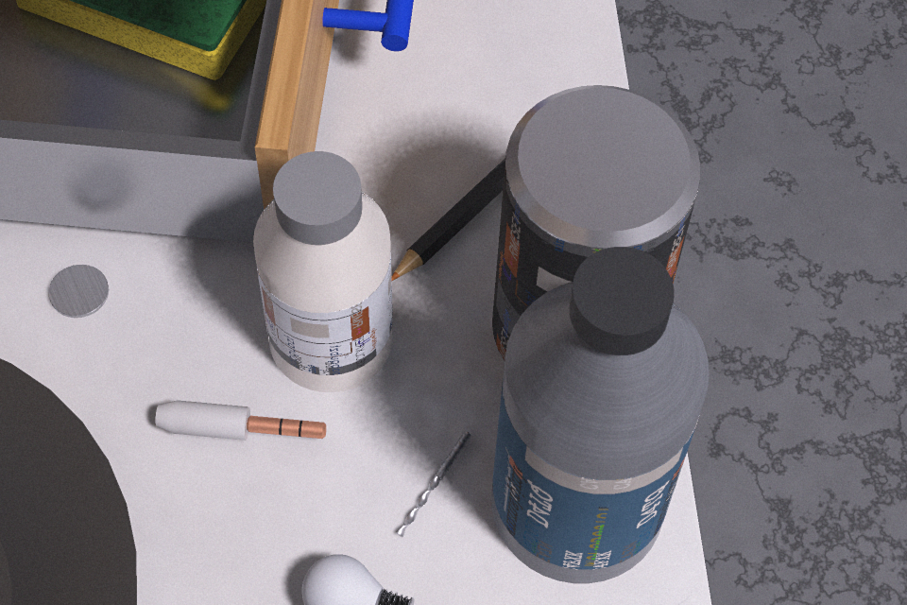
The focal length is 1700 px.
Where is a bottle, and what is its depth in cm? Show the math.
Pixel: (596, 418)
Endpoints: (503, 383), (689, 445)
Size in the image = √((689 - 503)² + (445 - 383)²) = 196 px
Physical size ≈ 6.4 cm
Distance from the camera = focal length × physical size / size in the image = 1700 × 6.4 / 196 = 55.5 cm
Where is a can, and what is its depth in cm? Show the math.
Pixel: (589, 191)
Endpoints: (501, 218), (686, 233)
Size in the image = √((686 - 501)² + (233 - 218)²) = 186 px
Physical size ≈ 6.3 cm
Distance from the camera = focal length × physical size / size in the image = 1700 × 6.3 / 186 = 57.6 cm
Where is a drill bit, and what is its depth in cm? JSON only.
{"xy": [436, 480], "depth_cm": 64.3}
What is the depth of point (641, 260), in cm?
50.6
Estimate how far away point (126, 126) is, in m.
0.709
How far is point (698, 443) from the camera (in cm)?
139.2
